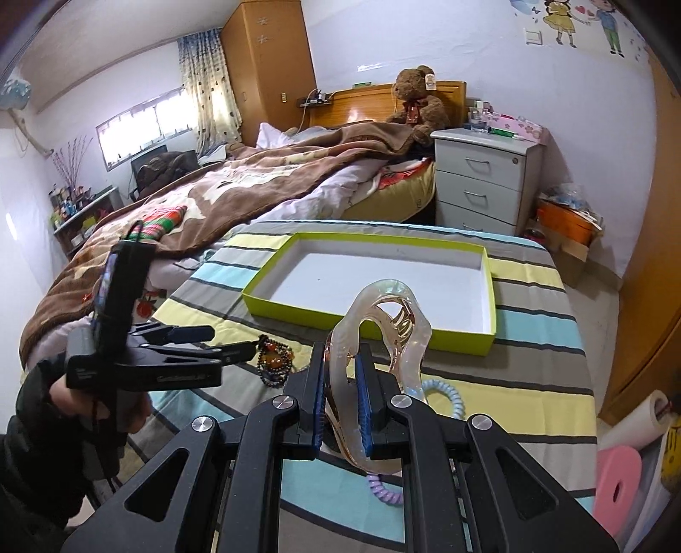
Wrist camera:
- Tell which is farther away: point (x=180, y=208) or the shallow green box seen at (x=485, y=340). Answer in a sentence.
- Point (x=180, y=208) is more distant.
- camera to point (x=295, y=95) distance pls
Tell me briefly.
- About 71.8 inches.
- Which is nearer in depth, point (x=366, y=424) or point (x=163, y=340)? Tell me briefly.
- Should be point (x=366, y=424).
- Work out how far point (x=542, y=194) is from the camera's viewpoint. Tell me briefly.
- Roughly 35.5 inches.
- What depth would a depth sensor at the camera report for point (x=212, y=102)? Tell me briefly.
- Around 78.8 inches.
